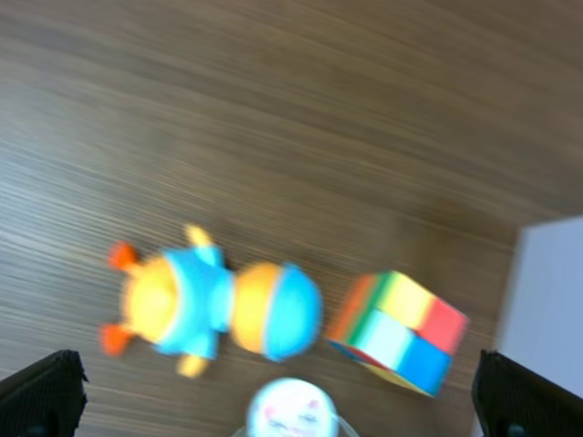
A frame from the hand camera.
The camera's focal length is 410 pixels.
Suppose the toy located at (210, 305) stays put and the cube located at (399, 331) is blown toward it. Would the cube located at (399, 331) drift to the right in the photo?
No.
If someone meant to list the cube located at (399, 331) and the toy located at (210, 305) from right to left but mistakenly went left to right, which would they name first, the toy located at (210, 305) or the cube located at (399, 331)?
The toy.
